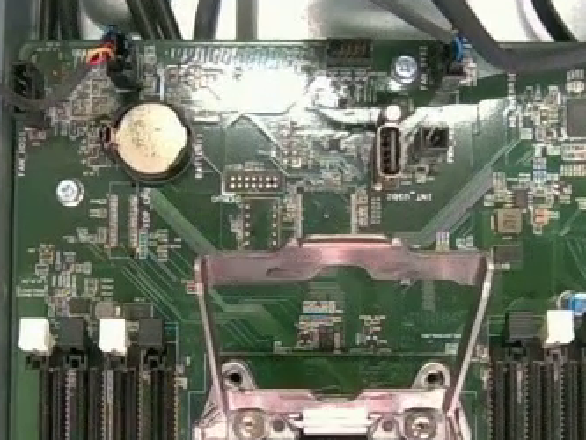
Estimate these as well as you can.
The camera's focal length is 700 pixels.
How far into the scene is pixel (x=410, y=44), counting from the camera (centimetres)? Leave out the unit. -> 20.6
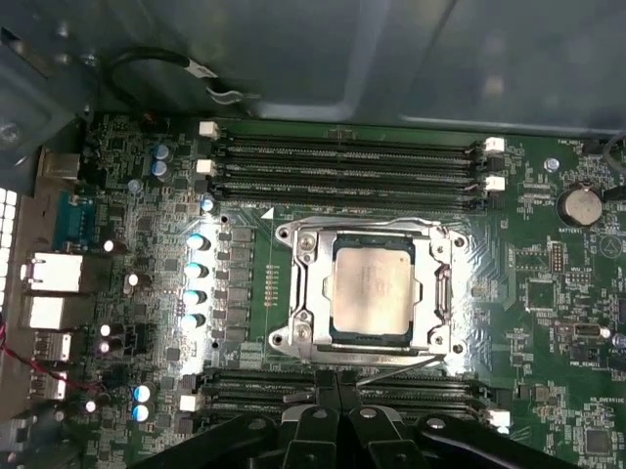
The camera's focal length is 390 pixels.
How far into the scene is pixel (x=545, y=437), counting from the camera (centimetres)? Leave out the unit. -> 19.8
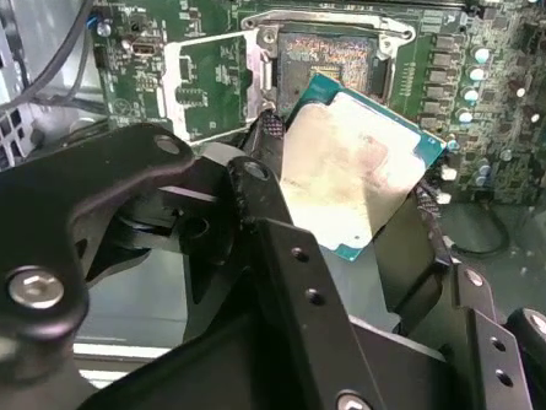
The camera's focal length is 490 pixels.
How far into the scene is pixel (x=363, y=147), counting from the camera (centimetres)? Leave out the unit. -> 13.9
